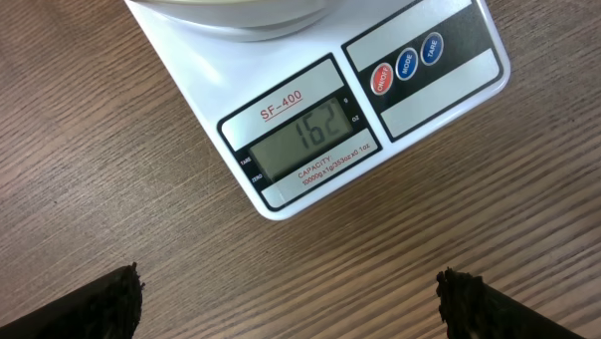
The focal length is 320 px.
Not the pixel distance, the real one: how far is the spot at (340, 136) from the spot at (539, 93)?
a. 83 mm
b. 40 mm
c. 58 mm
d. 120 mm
d
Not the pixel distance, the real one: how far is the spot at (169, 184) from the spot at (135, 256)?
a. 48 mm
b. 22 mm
a
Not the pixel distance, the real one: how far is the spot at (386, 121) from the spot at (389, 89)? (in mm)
16 mm
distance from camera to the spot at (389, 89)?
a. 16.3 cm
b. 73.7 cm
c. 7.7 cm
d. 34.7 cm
a
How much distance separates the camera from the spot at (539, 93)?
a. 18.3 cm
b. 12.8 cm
a
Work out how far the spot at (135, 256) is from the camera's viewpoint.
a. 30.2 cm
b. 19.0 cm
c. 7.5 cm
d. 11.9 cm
b
